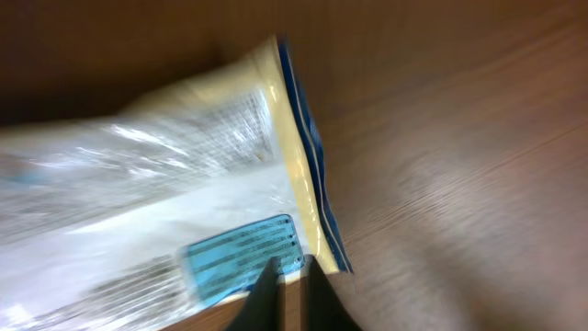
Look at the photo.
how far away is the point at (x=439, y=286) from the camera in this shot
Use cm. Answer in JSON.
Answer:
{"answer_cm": 23}
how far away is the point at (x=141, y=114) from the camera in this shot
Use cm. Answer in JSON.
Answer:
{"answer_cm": 13}
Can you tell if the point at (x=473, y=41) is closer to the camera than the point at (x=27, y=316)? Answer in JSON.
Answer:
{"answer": false}
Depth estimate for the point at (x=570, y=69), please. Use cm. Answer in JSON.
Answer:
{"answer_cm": 24}
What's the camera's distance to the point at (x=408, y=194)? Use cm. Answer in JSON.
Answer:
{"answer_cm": 21}
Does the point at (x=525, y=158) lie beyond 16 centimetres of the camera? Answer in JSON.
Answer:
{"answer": true}
